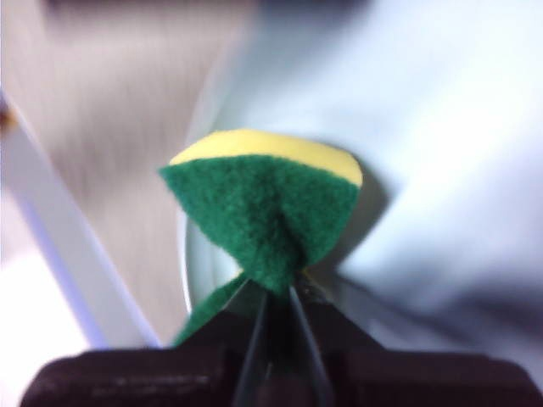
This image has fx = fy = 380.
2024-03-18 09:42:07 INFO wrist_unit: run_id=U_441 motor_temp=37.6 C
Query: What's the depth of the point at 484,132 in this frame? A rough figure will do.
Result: 0.13m.
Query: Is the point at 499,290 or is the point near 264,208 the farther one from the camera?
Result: The point at 499,290.
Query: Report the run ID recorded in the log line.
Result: The run ID recorded in the log line is U_441.
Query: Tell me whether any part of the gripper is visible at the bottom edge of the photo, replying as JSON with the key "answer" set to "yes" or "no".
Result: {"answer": "yes"}
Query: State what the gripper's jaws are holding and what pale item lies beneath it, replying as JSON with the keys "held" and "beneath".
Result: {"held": "green and yellow sponge", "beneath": "white plate"}
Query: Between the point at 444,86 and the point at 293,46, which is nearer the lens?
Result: The point at 444,86.
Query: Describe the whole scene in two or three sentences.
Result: A dark gripper at the bottom of the view is pinching a green and yellow sponge, which is bunched up in its grasp. Behind it is a large, pale, rounded surface that looks like a white plate, resting on a light brownish surface. The photo is rather blurry, with a bright patch at the lower left and a pale, straight-edged item along the left side.
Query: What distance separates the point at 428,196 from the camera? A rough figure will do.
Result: 0.15m.
